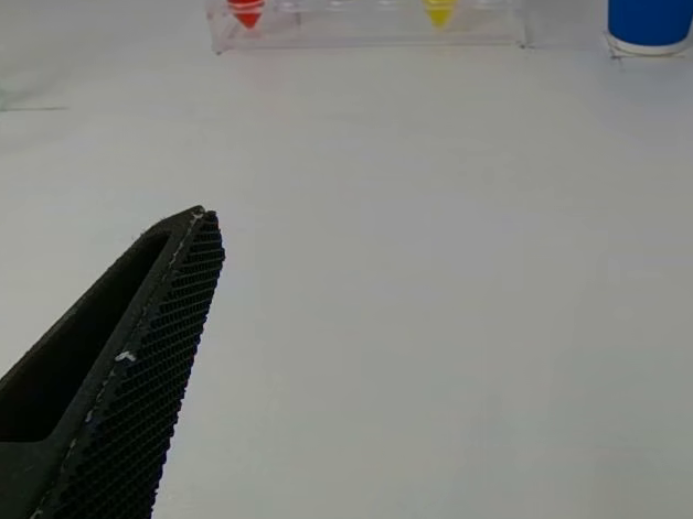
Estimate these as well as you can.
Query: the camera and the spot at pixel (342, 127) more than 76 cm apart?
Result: No.
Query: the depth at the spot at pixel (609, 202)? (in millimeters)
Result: About 353 mm.
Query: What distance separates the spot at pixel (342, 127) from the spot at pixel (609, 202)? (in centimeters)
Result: About 17.0 cm.
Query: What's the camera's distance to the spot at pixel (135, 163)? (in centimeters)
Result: About 42.7 cm.
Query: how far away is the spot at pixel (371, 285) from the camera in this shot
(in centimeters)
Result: About 32.0 cm.
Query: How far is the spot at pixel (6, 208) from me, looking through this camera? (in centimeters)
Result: About 39.8 cm.
